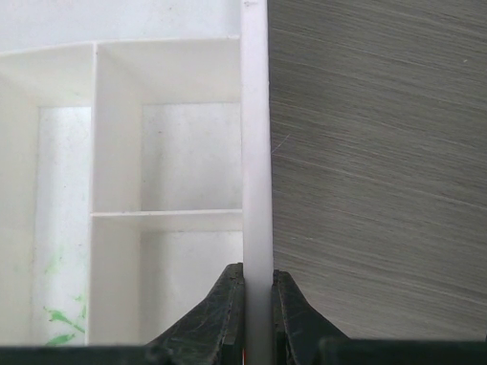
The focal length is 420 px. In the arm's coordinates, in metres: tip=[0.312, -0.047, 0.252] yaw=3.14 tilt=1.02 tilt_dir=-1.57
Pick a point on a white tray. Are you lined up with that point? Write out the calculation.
White tray: pixel (256, 143)
Where the gripper would land if it went straight down: (263, 283)
Offset right in the image ≈ 0.000 m
Offset up in the image ≈ 0.041 m
Image right, in the arm's axes = (cos(yaw), sin(yaw)) = (cos(3.14), sin(3.14)) = (-1.000, 0.002)
Image up, in the arm's axes = (-sin(yaw), cos(yaw)) = (-0.002, -1.000)
Move = offset right × image right + offset up × image up = 0.000 × (-1.000, 0.002) + 0.041 × (-0.002, -1.000) = (0.000, -0.041) m
New position = tip + move = (0.312, -0.047) + (0.000, -0.041) = (0.312, -0.088) m
Distance to move = √(0.000² + (-0.041)²) = 0.041 m
Lined up (within 0.02 m)? 0.041 ≥ 0.02, so no
